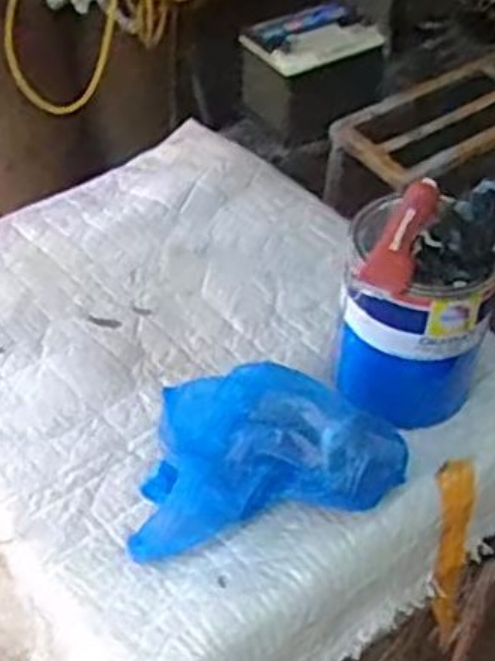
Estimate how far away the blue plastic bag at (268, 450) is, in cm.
94.4
